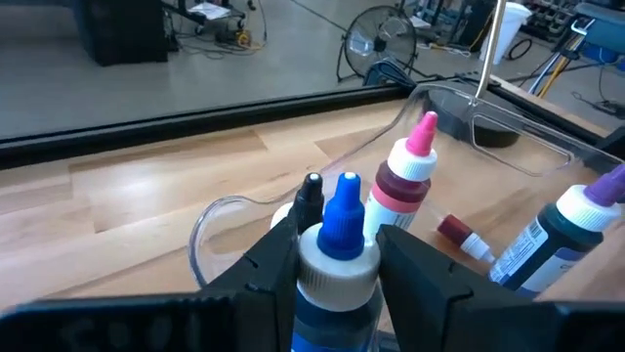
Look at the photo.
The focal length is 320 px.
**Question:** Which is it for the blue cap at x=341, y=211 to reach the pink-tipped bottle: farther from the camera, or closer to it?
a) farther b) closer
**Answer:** a) farther

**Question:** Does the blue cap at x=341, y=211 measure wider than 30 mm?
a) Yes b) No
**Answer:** b) No

